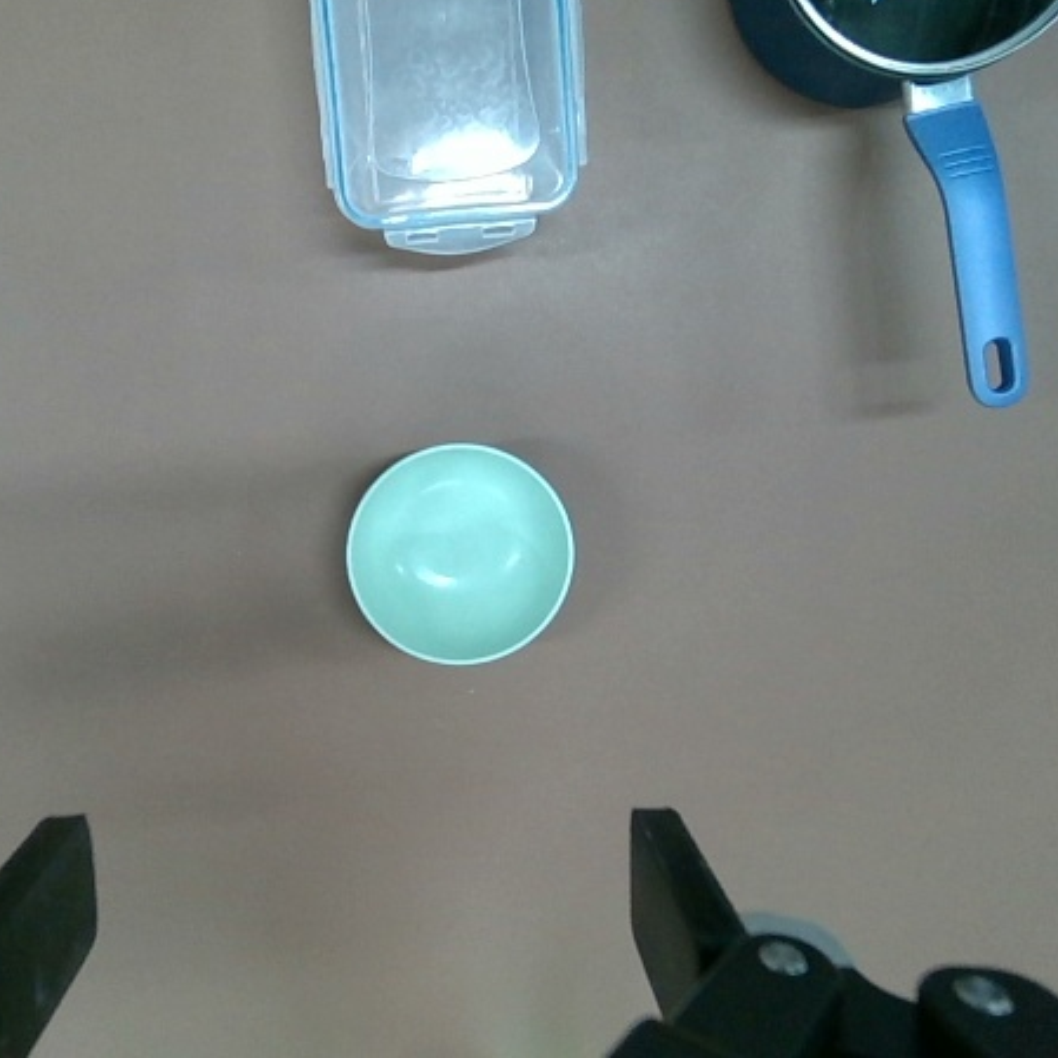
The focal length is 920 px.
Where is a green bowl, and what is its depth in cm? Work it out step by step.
Position in the image: (463, 554)
Opposite edges: (347, 554), (573, 554)
Apparent size = 573 − 347 = 226 px
Real size ≈ 14.0 cm
Distance from the camera = focal length × real size / apparent size = 920 × 14.0 / 226 = 57.0 cm
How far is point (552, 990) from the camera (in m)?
0.648
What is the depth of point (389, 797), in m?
0.626
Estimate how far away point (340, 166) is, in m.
0.499
